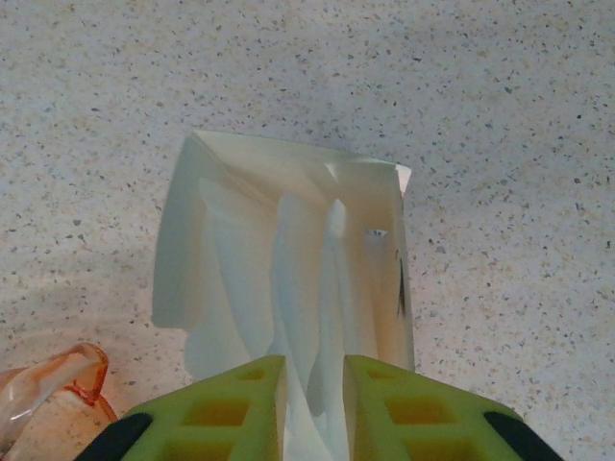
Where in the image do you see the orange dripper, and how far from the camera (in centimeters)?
[48, 384], 13.8 centimeters

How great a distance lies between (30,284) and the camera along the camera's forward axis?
0.210 m

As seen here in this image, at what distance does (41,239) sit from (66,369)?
100mm

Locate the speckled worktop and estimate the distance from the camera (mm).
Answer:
(499, 95), 225 mm

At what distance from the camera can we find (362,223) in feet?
0.687

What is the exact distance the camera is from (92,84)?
229mm

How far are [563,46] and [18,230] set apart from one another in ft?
1.129

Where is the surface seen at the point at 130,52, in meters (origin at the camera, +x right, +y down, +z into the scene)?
(-0.111, -0.114, 0.232)

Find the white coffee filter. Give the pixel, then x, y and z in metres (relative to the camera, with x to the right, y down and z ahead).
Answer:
(287,259), at (-0.011, 0.013, 0.191)

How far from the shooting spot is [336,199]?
0.209 m

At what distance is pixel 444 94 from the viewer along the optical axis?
0.739ft

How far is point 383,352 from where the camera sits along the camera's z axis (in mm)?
194

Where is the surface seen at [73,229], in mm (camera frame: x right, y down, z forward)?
(-135, -3, 215)

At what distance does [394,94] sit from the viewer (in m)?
0.226

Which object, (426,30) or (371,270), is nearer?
(371,270)

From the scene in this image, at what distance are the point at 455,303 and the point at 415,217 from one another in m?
0.052

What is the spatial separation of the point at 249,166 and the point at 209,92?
5.7cm

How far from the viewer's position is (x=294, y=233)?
7.75 inches

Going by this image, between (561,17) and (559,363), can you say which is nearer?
(559,363)
